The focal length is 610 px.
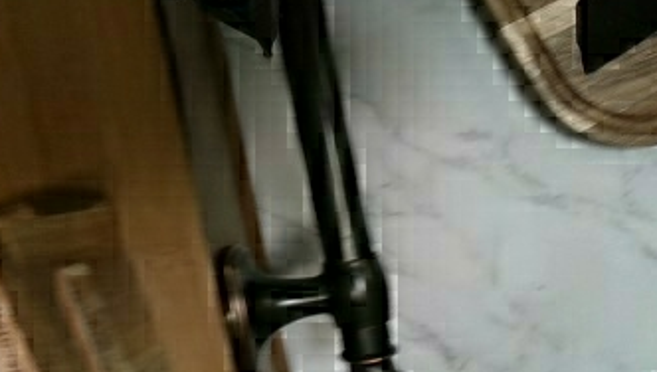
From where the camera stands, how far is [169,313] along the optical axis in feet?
0.666

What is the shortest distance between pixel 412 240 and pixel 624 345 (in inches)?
4.80

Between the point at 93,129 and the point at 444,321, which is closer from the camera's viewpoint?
the point at 93,129

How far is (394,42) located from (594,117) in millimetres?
106

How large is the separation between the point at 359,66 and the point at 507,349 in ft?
0.554

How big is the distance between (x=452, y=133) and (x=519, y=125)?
0.035 meters

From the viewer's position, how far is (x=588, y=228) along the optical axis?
0.325 metres

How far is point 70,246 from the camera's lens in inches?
6.57

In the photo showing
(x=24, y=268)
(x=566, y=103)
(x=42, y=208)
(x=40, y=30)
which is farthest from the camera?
(x=566, y=103)

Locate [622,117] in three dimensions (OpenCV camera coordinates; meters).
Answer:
(0.144, -0.034, 0.307)

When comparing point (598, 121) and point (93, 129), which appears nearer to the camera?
point (93, 129)

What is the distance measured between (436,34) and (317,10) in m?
0.101

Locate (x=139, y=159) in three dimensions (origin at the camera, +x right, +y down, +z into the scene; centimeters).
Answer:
(-6.2, -0.9, 19.9)

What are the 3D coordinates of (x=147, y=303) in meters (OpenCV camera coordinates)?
(-0.060, 0.039, 0.202)

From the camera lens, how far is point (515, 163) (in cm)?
32.4

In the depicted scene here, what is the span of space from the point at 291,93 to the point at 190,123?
43mm

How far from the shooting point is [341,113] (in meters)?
0.247

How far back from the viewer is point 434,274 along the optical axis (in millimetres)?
328

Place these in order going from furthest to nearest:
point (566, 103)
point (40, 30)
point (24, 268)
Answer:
1. point (566, 103)
2. point (40, 30)
3. point (24, 268)

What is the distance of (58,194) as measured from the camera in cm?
20.1

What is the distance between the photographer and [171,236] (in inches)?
7.91

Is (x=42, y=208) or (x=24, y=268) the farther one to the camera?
(x=42, y=208)

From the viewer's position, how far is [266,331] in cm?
24.1
